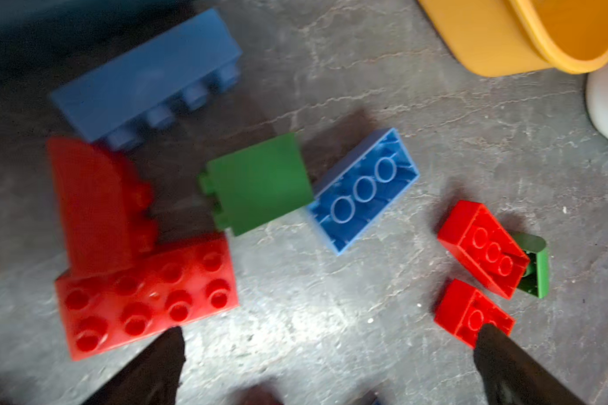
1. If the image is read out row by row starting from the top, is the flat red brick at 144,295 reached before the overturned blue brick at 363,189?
no
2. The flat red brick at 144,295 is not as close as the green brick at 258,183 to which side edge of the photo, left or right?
right
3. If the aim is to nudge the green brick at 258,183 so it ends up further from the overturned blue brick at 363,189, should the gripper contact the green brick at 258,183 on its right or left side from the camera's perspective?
right
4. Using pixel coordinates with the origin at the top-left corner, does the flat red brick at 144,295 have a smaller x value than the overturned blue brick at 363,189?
yes
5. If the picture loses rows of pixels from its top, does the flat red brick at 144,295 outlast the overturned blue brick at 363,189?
yes
